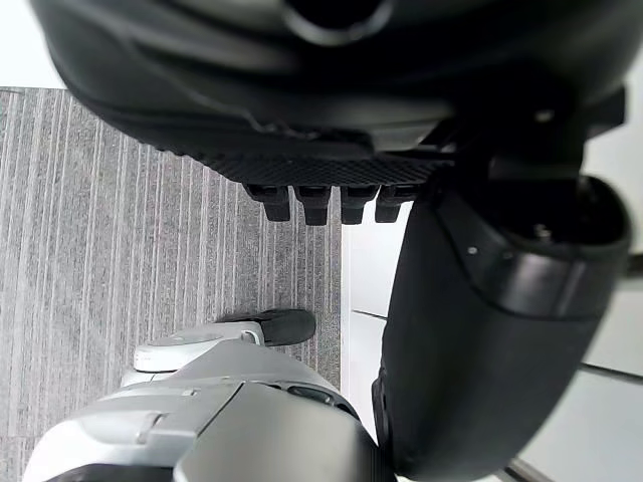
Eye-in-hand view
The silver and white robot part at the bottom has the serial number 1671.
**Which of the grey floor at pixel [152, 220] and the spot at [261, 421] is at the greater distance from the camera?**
grey floor at pixel [152, 220]

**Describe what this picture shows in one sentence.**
A black robotic hand and parts of a silver and white robot are seen close up, above a grey striped floor with white surfaces to the side.

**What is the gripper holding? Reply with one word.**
Nothing

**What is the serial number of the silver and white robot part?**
It's 1671.

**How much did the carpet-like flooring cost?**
The photo can't tell me what it cost.

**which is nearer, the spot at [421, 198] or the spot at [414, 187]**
spot at [421, 198]

